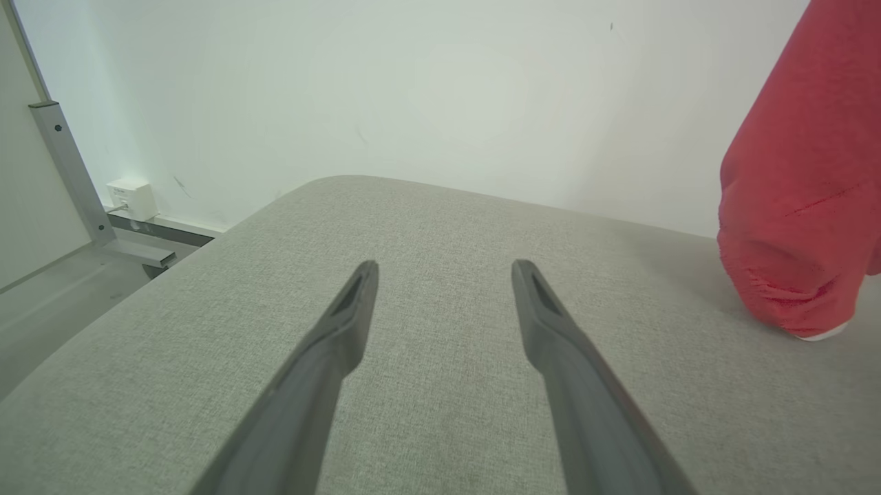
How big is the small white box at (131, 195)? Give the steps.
Physical size ~ 10.3 cm
Endpoints: (126, 179), (140, 220)
Size in the image = sqrt((140 - 126)**2 + (220 - 179)**2) = 43 px
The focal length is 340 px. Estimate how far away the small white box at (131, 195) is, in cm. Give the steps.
Distance from the camera = focal length * physical size / size in the image = 340 * 10.3 / 43 = 81.4 cm
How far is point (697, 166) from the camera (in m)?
0.552
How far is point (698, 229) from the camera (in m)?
0.598
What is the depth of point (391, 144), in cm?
62.9
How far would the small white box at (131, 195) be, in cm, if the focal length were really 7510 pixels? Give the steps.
Distance from the camera = focal length * physical size / size in the image = 7510 * 10.3 / 43 = 1798.9 cm
